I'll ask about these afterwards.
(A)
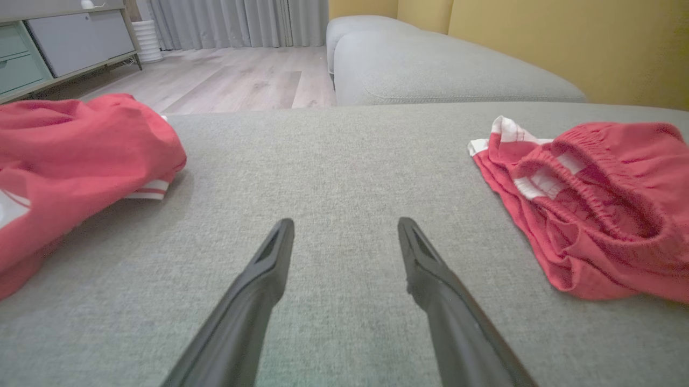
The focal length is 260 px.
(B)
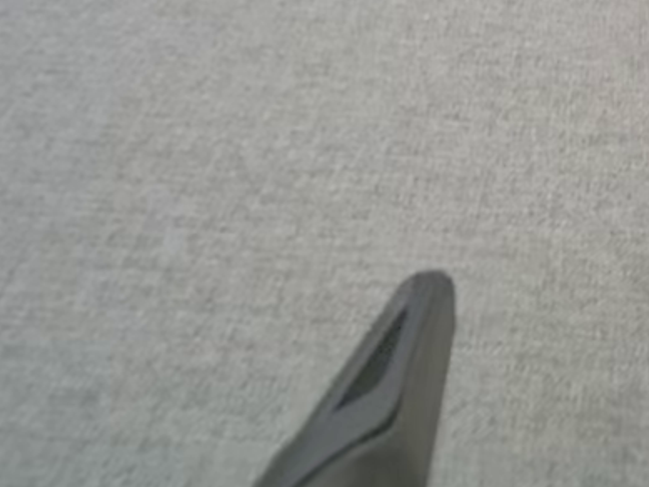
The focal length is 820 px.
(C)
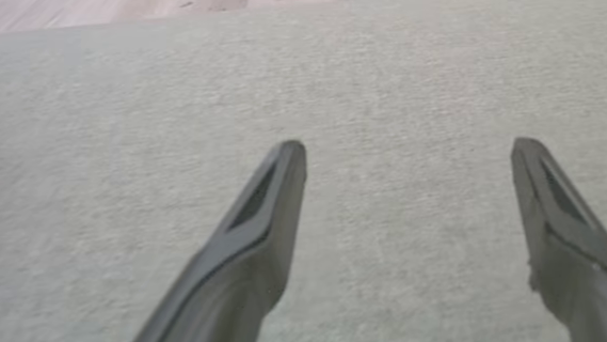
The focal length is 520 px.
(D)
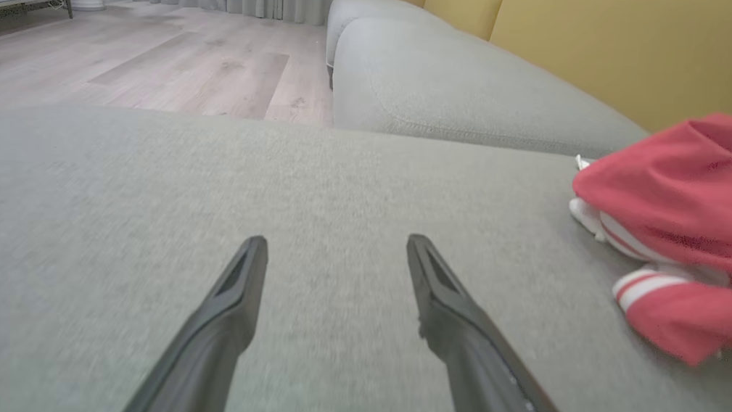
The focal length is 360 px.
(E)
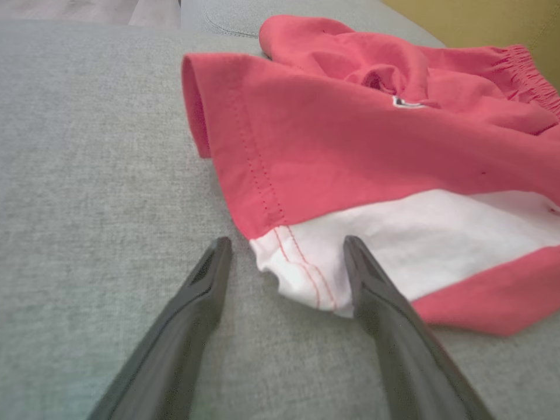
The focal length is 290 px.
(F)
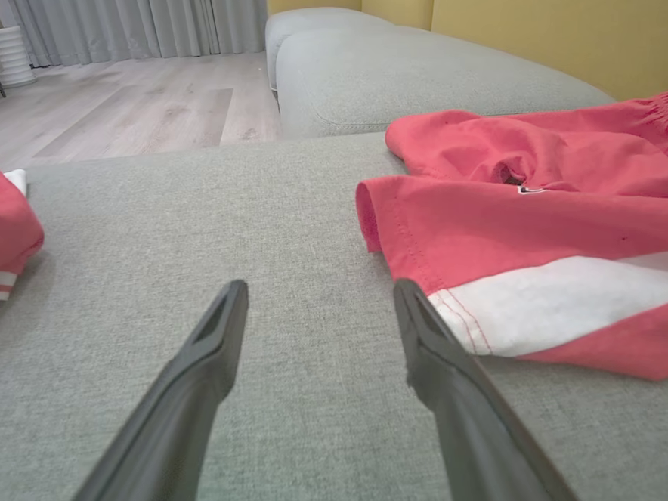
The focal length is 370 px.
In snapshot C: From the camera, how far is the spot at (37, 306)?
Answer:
About 0.174 m.
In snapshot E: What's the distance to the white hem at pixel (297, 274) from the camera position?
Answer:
About 0.091 m.
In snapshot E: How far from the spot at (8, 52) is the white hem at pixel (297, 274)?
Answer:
About 0.220 m.
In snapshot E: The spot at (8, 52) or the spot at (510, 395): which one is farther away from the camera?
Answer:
The spot at (8, 52).
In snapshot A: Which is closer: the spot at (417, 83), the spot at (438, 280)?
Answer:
The spot at (438, 280).
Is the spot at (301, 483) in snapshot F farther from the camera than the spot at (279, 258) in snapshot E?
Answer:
Yes.
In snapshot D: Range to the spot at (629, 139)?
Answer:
About 0.637 m.
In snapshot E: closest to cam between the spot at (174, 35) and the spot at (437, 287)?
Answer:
The spot at (437, 287).
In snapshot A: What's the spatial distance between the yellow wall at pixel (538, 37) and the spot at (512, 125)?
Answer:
About 0.876 m.
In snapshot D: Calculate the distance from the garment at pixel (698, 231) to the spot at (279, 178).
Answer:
About 0.240 m.
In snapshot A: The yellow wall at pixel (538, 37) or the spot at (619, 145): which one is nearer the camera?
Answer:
The spot at (619, 145).
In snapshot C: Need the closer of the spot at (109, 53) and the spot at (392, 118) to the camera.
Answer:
The spot at (392, 118).
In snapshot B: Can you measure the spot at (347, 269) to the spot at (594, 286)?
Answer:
About 0.044 m.
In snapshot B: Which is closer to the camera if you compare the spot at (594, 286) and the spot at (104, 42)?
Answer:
The spot at (594, 286).
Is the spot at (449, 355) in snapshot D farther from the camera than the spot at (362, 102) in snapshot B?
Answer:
No.
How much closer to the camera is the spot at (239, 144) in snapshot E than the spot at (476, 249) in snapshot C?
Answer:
0.045 m.
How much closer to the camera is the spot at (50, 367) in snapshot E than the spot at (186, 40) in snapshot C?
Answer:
0.242 m.
